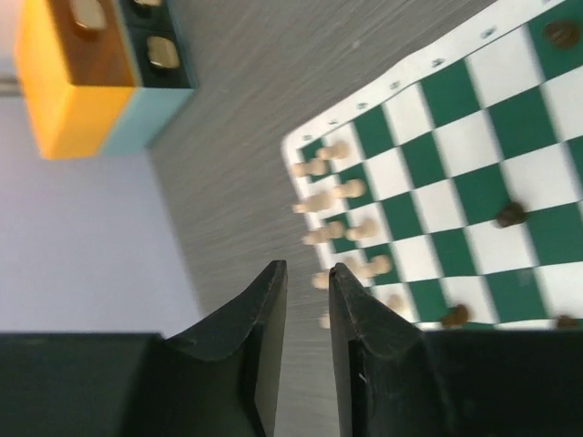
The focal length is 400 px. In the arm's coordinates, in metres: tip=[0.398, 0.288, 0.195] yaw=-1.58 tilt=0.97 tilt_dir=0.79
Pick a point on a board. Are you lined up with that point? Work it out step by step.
Board: pixel (504, 118)
Where the gripper would land if lowered straight down: (496, 202)
Gap right in the image ≈ -0.001 m
Gap up in the image ≈ 0.056 m
Image right, in the arm's axes = (cos(yaw), sin(yaw)) = (cos(-1.58), sin(-1.58)) = (-0.009, -1.000)
Image up, in the arm's axes = (-sin(yaw), cos(yaw)) = (1.000, -0.009)
Move = gap right × image right + gap up × image up = -0.001 × (-0.009, -1.000) + 0.056 × (1.000, -0.009) = (0.056, 0.000) m
New position = tip + move = (0.398, 0.288) + (0.056, 0.000) = (0.454, 0.288) m
Distance to move = √(0.056² + 0.000²) = 0.056 m
Lined up (within 0.02 m)? 0.056 ≥ 0.02, so no
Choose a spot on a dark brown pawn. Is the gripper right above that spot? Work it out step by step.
Dark brown pawn: pixel (563, 29)
Where the gripper would land if lowered straight down: (496, 202)
Gap right in the image ≈ 0.029 m
Gap up in the image ≈ 0.103 m
Image right, in the arm's axes = (cos(yaw), sin(yaw)) = (cos(-1.58), sin(-1.58)) = (-0.009, -1.000)
Image up, in the arm's axes = (-sin(yaw), cos(yaw)) = (1.000, -0.009)
Move = gap right × image right + gap up × image up = 0.029 × (-0.009, -1.000) + 0.103 × (1.000, -0.009) = (0.103, -0.030) m
New position = tip + move = (0.398, 0.288) + (0.103, -0.030) = (0.501, 0.258) m
Distance to move = √(0.103² + (-0.030)²) = 0.107 m
Lined up (within 0.02 m)? 0.107 ≥ 0.02, so no
